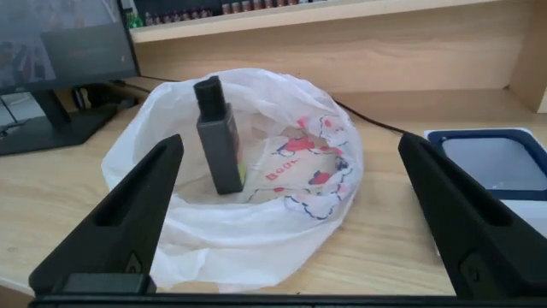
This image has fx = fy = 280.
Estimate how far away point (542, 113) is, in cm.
40.5
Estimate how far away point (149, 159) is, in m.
0.101
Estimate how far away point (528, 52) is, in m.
0.431
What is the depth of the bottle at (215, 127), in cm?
34.3
